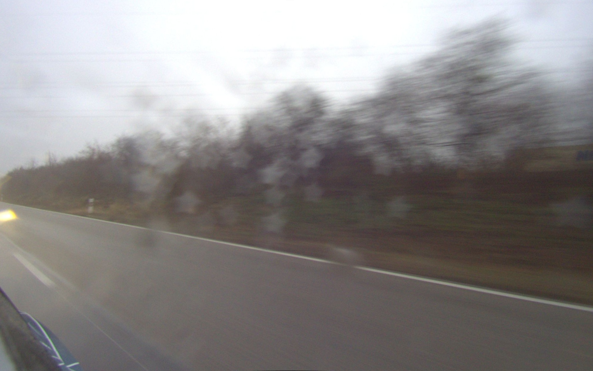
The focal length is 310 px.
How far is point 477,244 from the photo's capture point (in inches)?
283

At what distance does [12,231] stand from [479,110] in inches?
666

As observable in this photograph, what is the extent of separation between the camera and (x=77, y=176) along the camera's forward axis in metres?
34.5

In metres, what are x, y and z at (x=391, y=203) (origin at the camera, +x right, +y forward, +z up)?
(3.02, 9.37, -0.55)

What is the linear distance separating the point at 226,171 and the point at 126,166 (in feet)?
45.5

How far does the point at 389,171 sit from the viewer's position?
34.0 feet

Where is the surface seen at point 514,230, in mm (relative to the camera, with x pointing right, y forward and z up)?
(5151, 7125, -1030)

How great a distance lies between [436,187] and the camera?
30.6ft

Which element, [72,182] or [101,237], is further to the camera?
[72,182]

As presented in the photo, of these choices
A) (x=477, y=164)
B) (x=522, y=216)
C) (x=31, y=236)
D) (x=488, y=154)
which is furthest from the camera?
(x=31, y=236)

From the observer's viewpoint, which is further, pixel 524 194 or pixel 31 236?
pixel 31 236

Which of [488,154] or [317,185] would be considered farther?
[317,185]

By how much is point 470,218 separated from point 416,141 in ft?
9.97

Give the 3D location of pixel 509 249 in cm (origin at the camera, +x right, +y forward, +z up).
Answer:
(479, 679, -140)

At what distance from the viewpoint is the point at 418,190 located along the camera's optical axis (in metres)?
9.56

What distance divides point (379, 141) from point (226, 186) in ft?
28.2

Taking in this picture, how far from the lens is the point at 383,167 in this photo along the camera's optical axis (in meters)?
10.5

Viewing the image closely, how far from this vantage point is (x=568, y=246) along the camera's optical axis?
20.6ft

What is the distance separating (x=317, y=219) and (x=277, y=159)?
4.33m

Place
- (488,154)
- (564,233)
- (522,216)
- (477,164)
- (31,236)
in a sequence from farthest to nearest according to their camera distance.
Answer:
(31,236) → (488,154) → (477,164) → (522,216) → (564,233)

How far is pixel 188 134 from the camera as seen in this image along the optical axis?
1945cm

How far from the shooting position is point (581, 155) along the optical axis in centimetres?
743

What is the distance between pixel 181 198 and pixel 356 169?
11426 millimetres
